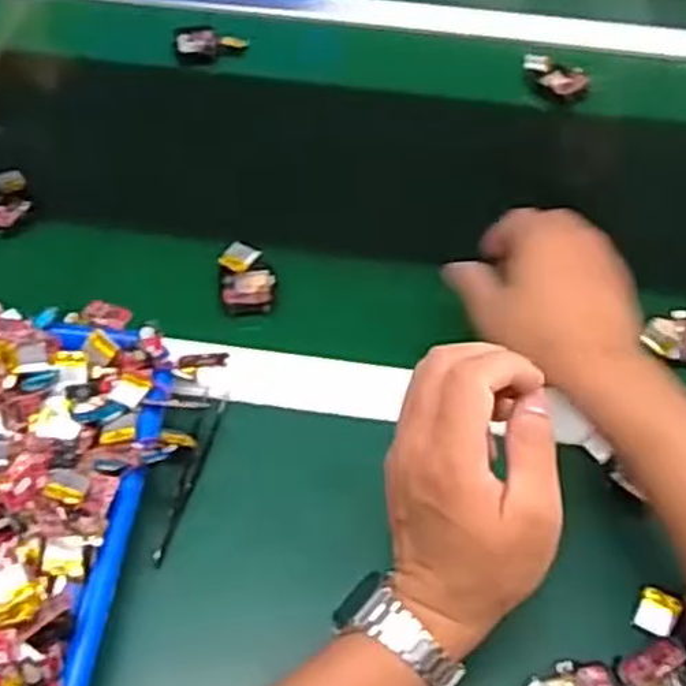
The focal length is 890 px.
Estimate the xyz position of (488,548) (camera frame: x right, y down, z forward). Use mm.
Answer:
(59, 84, 355)

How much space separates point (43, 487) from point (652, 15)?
0.746m

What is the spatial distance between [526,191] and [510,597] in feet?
3.444

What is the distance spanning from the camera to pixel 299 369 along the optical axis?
0.574m

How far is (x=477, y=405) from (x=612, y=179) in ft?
3.320

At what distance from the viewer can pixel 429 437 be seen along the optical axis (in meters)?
0.370

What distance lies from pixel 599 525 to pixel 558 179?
955mm

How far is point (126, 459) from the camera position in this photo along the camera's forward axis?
0.460 m

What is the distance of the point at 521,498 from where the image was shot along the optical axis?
370mm

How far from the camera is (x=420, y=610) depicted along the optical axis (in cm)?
37.4

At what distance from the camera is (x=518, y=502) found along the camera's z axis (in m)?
0.369

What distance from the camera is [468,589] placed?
37.0 cm

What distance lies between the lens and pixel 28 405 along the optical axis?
484mm

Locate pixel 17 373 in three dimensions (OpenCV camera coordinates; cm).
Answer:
(-17.9, 1.7, 49.0)

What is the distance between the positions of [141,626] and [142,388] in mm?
129

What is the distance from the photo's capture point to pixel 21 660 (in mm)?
391

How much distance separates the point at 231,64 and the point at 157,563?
474 mm

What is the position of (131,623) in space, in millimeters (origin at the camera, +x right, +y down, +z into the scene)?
(-109, 145, 453)
